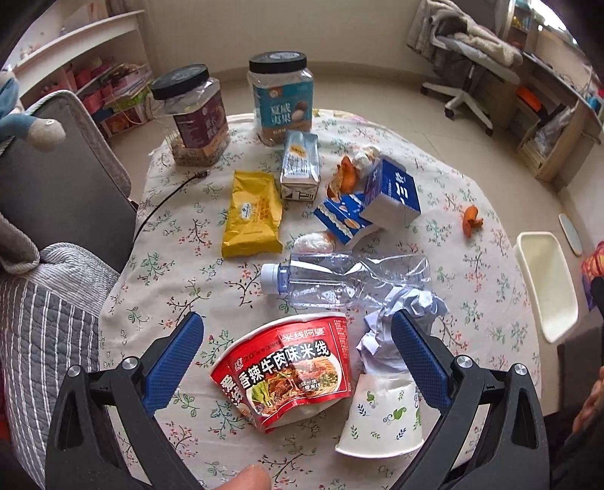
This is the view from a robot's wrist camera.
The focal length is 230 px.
Estimate the real-world distance between the yellow packet located at (253, 213) and the crumpled paper ball located at (379, 335).
~21.2 centimeters
Estimate the real-world distance between the white paper cup located at (381, 418) and the floral table located at (170, 271).
~28.9 centimeters
Estimate the real-world distance between pixel (391, 73) and the blue box located at (381, 198).
~162.0 centimeters
Estimate the real-world distance between the milk carton located at (300, 166) and the red instant-noodle bowl located at (290, 371).
~26.2 centimeters
Estimate the real-world distance between pixel (196, 308) and pixel (296, 94).
~33.9 centimeters
Estimate the real-world distance between pixel (248, 170) and pixel (486, 248).
~40.0 centimeters
Which is closer: the red instant-noodle bowl located at (290, 371), the milk carton located at (300, 166)?
The red instant-noodle bowl
depth of the yellow packet located at (253, 213)
~29.8 centimeters
